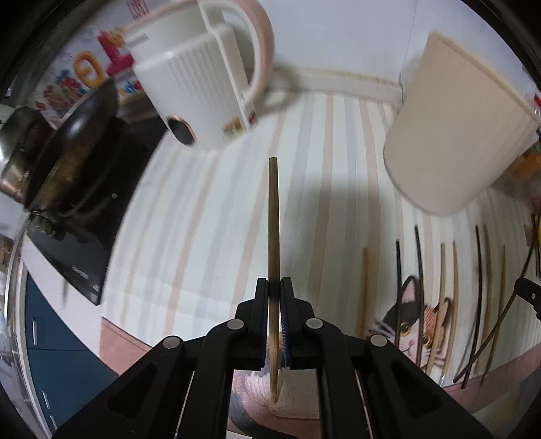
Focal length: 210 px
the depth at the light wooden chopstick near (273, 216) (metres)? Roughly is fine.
about 0.13 m
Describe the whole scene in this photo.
A black gripper holds a thin brown stick upright over a striped surface, with several more dark and light sticks lying to the right. A white container with a handle stands at the top left of the surface, and a plain off-white container is at the top right. A black stove with metal cookware is at the left edge.
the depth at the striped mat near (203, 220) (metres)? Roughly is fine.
about 0.27 m
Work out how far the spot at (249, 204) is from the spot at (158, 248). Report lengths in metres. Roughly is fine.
about 0.14 m
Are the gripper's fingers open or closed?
Closed, around a thin stick
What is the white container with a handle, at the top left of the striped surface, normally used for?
Holding and pouring liquids
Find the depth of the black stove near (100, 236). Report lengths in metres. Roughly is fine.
about 0.28 m
